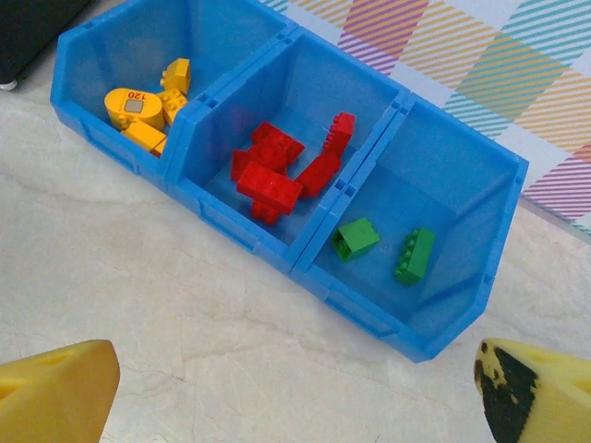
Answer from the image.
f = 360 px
Any idea how wide the blue bin @ 434,174 is? (in cm)
15.0 centimeters
Distance, the blue bin @ 434,174 to the small green plastic lego brick @ 354,239? (in cm)
15.5 centimeters
In terms of depth, which comes first from the camera: the small green plastic lego brick @ 354,239 or the blue bin @ 434,174?
The small green plastic lego brick
